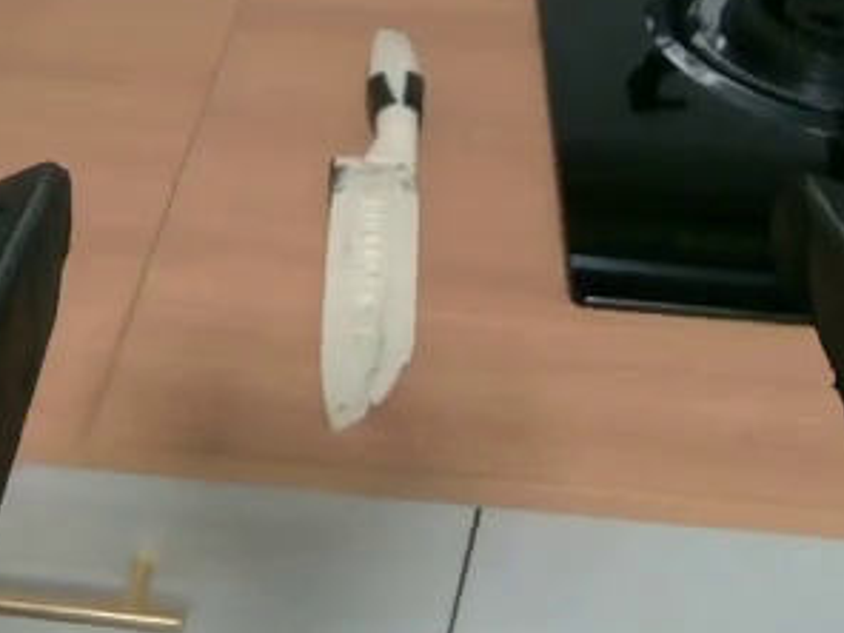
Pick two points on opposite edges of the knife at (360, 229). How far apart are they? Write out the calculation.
Physical size ≈ 4.0 cm
Endpoints: (328, 228), (417, 231)
Apparent size = √((417 - 328)² + (231 - 228)²) = 89 px
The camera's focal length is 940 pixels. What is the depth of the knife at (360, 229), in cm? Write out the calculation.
Distance = focal length × physical size / apparent size = 940 × 4.0 / 89 = 42.2 cm
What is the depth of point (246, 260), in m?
0.421
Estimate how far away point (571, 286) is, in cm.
41.8
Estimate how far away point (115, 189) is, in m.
0.451
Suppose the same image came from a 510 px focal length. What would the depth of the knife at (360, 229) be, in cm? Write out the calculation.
Distance = focal length × physical size / apparent size = 510 × 4.0 / 89 = 22.9 cm
